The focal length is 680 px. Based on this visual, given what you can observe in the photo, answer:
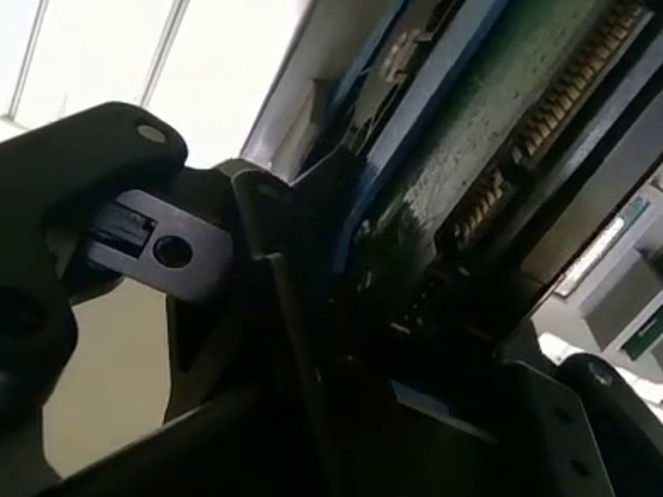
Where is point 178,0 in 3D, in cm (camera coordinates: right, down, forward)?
(-4.8, -7.9, 21.4)

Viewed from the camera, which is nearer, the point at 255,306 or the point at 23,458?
the point at 23,458

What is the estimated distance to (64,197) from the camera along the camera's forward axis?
0.089 meters

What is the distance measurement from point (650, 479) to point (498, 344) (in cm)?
3.0

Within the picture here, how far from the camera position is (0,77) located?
0.231 meters

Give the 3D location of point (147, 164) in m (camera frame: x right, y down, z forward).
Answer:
(-0.028, -0.013, 0.105)

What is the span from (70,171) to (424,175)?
0.057 meters

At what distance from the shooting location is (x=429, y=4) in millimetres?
155

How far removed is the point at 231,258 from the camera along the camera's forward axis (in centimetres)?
10.9

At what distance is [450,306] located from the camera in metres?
0.107

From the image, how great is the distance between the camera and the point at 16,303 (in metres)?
0.073

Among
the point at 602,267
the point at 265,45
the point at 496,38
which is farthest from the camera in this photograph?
the point at 602,267

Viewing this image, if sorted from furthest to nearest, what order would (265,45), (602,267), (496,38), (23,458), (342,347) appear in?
1. (602,267)
2. (265,45)
3. (496,38)
4. (342,347)
5. (23,458)

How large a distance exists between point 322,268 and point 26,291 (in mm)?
47

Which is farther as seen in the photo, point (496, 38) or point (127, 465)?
point (496, 38)

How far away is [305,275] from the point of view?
0.339ft

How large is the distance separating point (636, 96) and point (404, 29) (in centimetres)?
8.9

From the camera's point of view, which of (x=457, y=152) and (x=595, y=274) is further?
(x=595, y=274)

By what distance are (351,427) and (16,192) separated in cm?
5.1

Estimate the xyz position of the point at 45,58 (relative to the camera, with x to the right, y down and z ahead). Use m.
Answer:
(-0.096, -0.064, 0.227)

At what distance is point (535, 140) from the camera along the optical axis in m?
0.097

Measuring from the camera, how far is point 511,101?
10.0 centimetres
